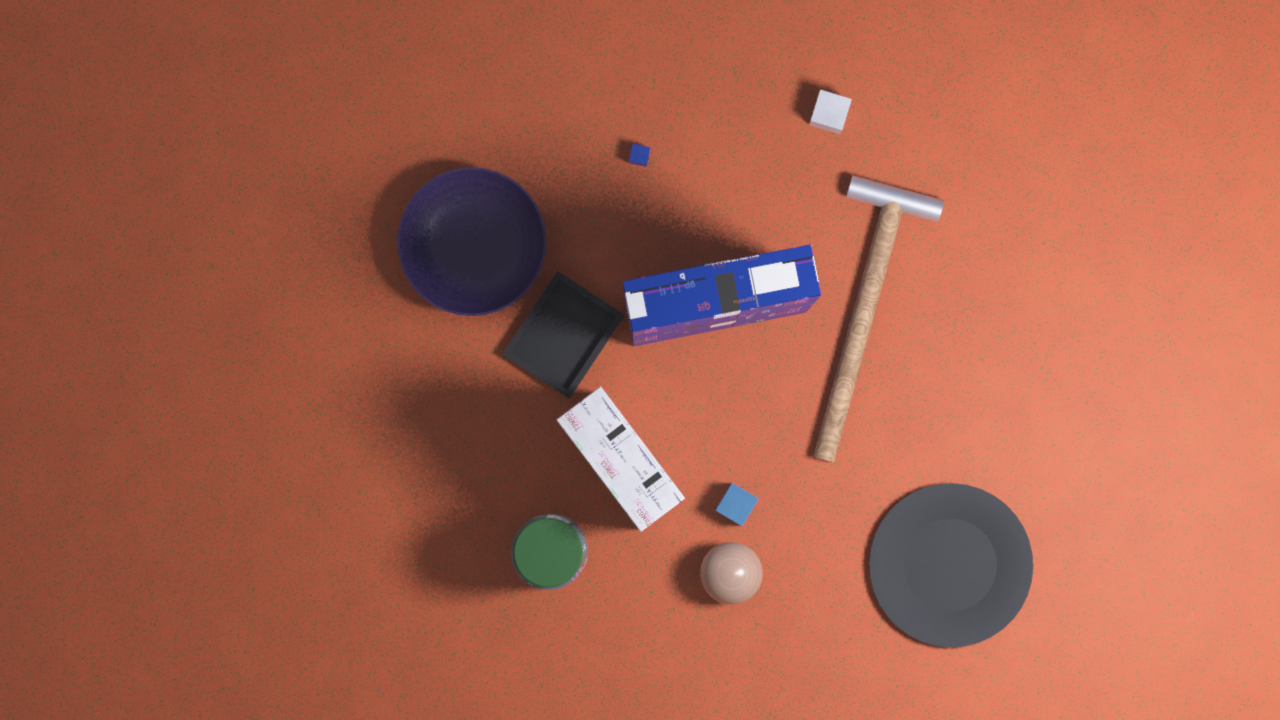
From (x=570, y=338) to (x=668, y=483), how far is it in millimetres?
294

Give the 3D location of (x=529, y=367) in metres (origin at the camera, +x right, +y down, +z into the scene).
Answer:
(-0.128, 0.009, 3.371)

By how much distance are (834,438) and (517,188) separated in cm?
46.6

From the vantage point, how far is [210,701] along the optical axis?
3.368m

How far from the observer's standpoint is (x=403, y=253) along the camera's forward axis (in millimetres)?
3359

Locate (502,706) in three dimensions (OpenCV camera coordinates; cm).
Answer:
(-15.9, 40.1, 336.7)

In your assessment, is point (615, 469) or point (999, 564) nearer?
point (615, 469)

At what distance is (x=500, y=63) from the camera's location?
340.1 cm

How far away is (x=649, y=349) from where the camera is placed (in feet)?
11.107

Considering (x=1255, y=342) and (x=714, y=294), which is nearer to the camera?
(x=714, y=294)

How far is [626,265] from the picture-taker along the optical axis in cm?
339.0

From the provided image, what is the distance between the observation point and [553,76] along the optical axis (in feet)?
11.157

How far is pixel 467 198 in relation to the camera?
3.386m

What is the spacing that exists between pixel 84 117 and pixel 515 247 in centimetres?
52.7

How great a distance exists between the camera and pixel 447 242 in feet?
11.115

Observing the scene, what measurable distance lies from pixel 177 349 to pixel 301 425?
0.170 metres

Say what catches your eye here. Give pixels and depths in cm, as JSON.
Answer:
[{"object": "cube", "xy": [639, 155], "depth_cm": 337.5}]

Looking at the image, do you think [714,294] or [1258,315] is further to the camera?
[1258,315]
